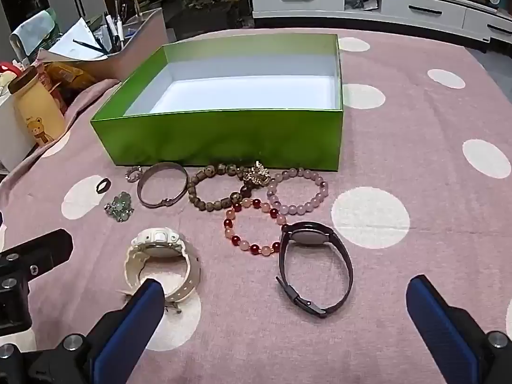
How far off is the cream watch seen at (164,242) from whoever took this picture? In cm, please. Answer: Somewhere near 20.9cm.
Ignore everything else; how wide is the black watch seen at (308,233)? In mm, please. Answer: It measures about 59mm.
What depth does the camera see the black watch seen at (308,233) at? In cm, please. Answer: 22.8cm.
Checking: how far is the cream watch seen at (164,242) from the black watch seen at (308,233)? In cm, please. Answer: About 11.4cm apart.
